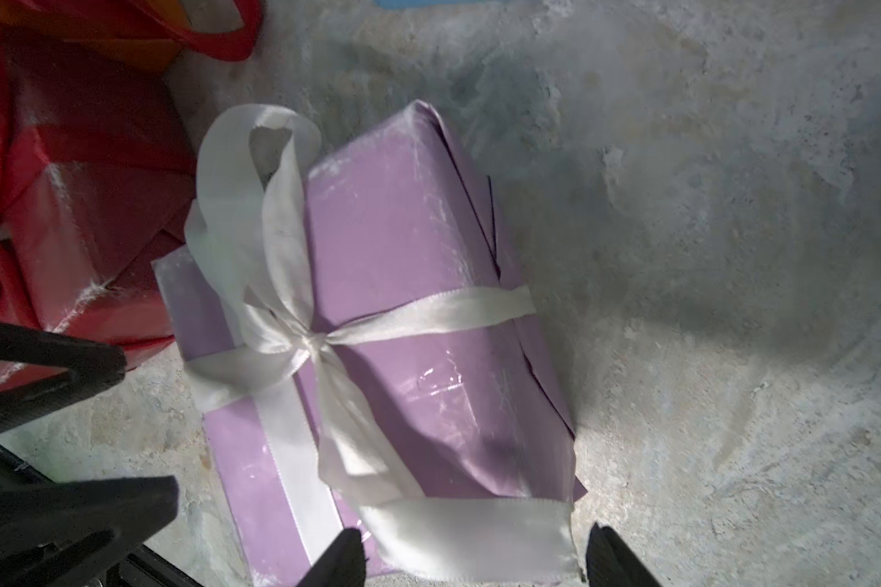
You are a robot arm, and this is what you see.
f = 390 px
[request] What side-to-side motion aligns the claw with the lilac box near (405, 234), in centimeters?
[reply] Around 2.0 cm to the left.
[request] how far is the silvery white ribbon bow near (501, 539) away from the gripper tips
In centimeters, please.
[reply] The gap is 2.3 cm.
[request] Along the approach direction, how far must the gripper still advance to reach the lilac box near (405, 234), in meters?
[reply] Close to 0.056 m.
